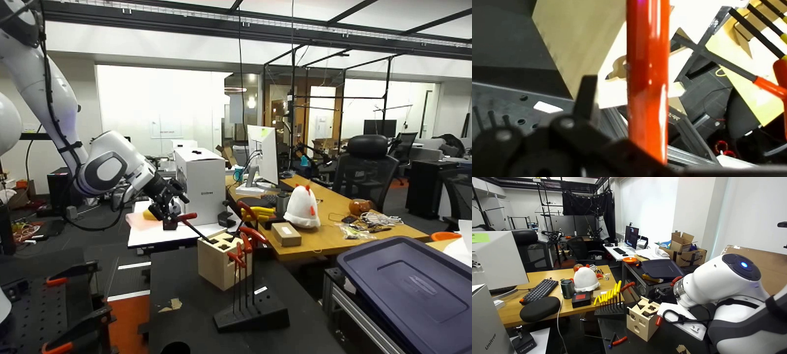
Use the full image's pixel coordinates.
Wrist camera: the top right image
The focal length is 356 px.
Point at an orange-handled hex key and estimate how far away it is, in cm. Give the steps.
Location: (649, 42)
Edges: (626, 52), (668, 53)
Span in the image = √((668 − 626)² + (53 − 52)²) = 42 px
Actual span ≈ 1.9 cm
Distance = focal length × actual span / span in the image = 356 × 1.9 / 42 = 16.1 cm
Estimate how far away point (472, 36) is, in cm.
39.6
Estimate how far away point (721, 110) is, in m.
2.68
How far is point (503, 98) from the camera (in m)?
0.45
